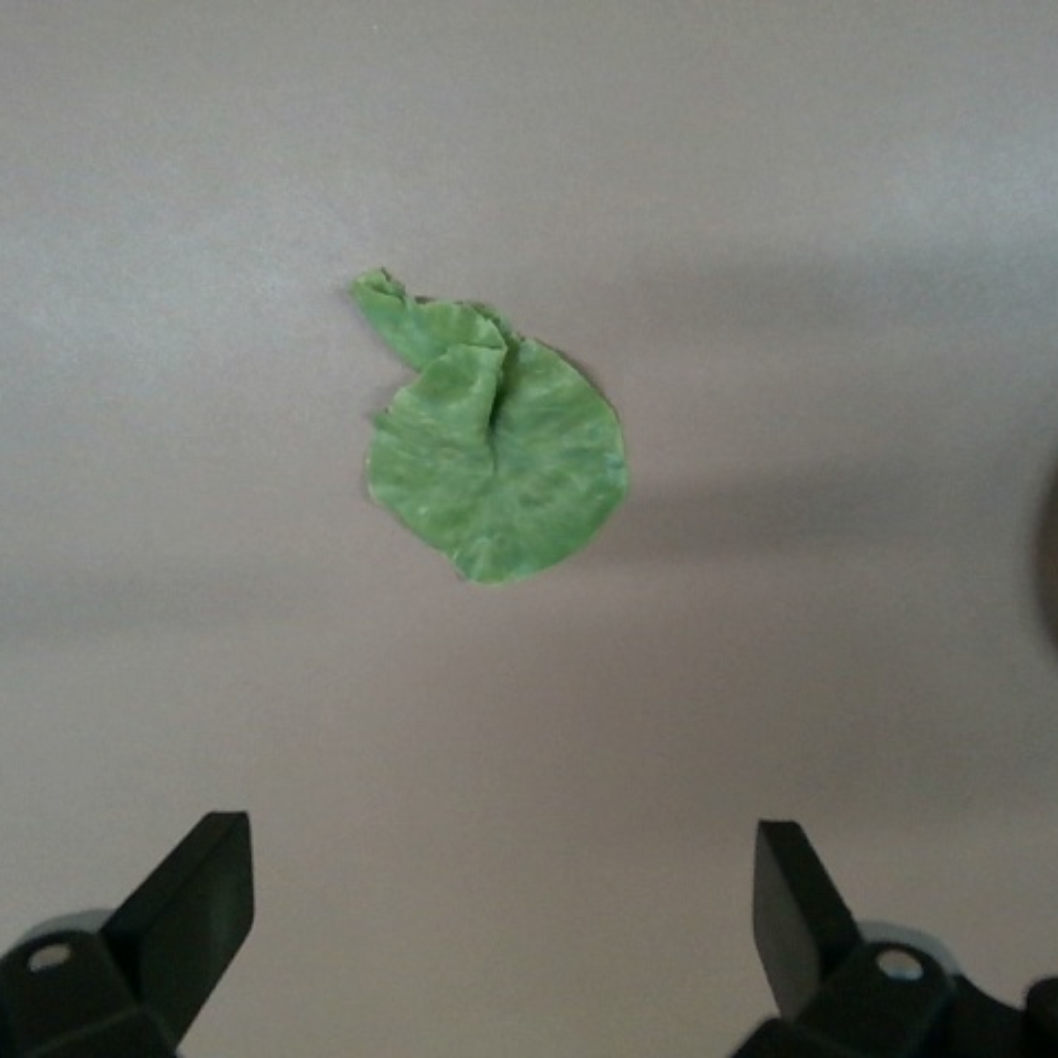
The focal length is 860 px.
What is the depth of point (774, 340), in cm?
37.0
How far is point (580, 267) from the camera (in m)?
0.36
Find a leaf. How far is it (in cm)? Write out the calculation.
Position in the image: (497, 457)
Edges: (391, 507), (533, 339)
Size in the image = √((533 − 391)² + (507 − 339)²) = 220 px
Actual size ≈ 9.7 cm
Depth = focal length × actual size / size in the image = 860 × 9.7 / 220 = 37.9 cm
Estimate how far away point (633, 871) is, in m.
0.44
